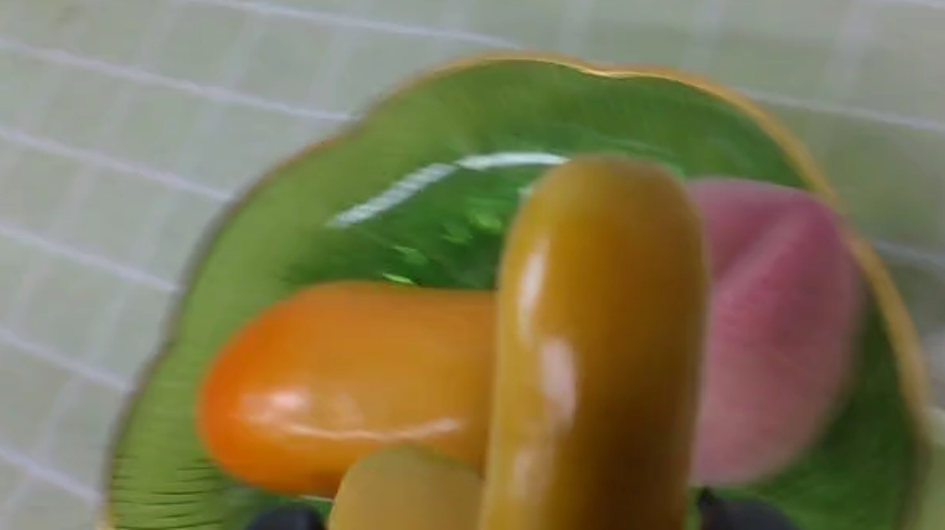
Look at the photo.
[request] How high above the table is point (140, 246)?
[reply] 0.0 cm
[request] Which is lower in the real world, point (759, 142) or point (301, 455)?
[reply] point (759, 142)
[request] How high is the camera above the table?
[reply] 38.2 cm
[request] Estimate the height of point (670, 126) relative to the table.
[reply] 3.0 cm
